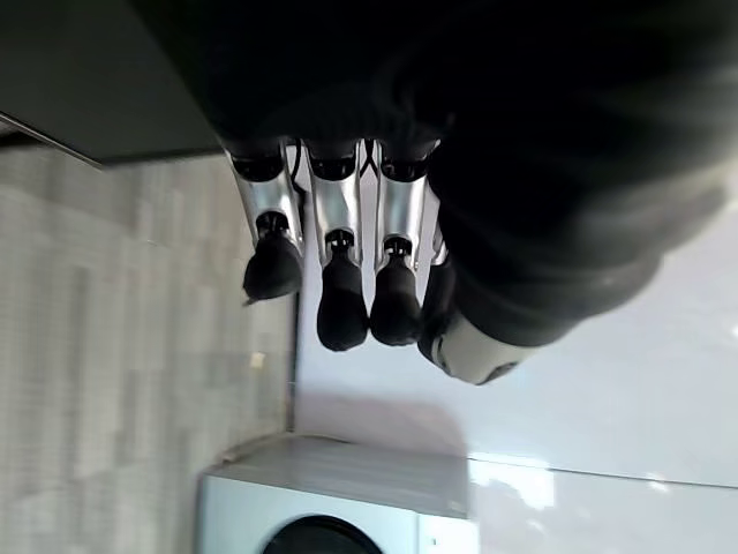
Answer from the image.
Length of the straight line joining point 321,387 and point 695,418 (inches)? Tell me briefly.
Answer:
Straight-line distance, point 321,387 to point 695,418: 45.6 in.
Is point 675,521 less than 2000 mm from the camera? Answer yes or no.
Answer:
yes
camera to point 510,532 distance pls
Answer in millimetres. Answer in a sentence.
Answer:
The depth of point 510,532 is 1108 mm.
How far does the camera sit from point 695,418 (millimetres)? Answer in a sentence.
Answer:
Along the camera's viewing axis, point 695,418 is 1018 mm out.
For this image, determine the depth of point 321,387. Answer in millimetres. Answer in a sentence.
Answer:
Relative to the camera, point 321,387 sits at a depth of 1353 mm.
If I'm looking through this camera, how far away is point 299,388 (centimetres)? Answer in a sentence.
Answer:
Seen from the camera, point 299,388 lies at a depth of 137.8 cm.
